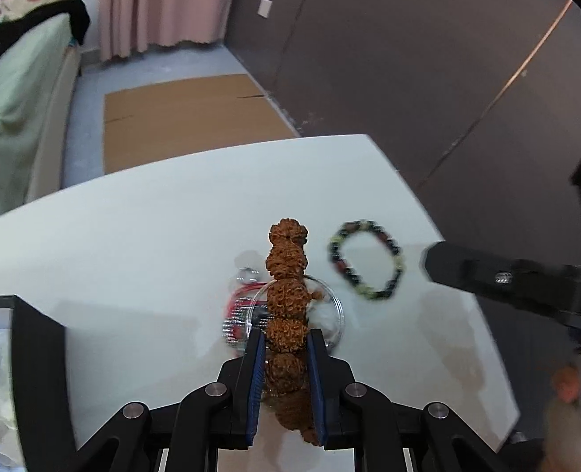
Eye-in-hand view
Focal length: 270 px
[request] Give the depth of the surface at (278, 32) relative to the camera. (Unit: cm) Just the number.
[reply] 89.7
[request] Is the surface at (351, 126) out past 40 centimetres from the camera?
[reply] Yes.
[request] the depth at the surface at (401, 246) in cm? Just the number.
[reply] 22.5
[request] depth of the surface at (405, 130)
(Unit: cm) Just the number.
[reply] 60.8
